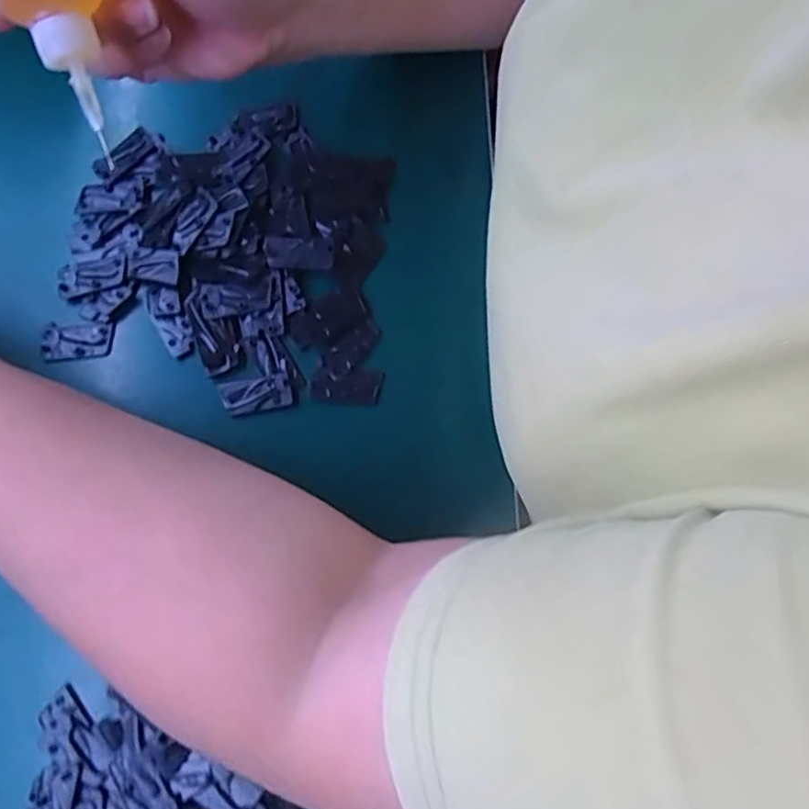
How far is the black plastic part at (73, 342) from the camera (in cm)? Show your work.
Edge pixels: (41, 344), (114, 338)
Actual size ≈ 3.6 cm
Apparent size = √((114 - 41)² + (344 - 338)²) = 73 px
Focal length ≈ 660 px
Depth = focal length × actual size / apparent size = 660 × 3.6 / 73 = 32.5 cm
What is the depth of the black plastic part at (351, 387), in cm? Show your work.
Edge pixels: (310, 386), (382, 388)
Actual size ≈ 3.5 cm
Apparent size = √((382 - 310)² + (388 - 386)²) = 72 px
Depth = focal length × actual size / apparent size = 660 × 3.5 / 72 = 32.1 cm
